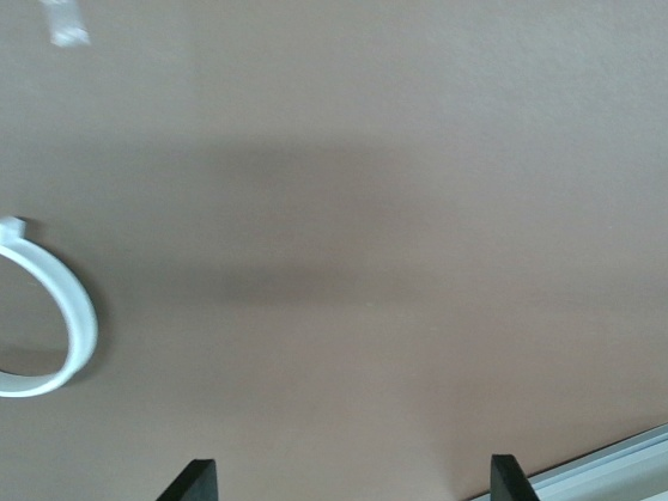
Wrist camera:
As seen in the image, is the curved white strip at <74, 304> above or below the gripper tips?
above
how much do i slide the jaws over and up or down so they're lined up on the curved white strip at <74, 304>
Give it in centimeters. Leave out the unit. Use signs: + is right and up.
-26.8, +3.0
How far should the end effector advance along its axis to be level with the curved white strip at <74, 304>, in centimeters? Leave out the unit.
25.0
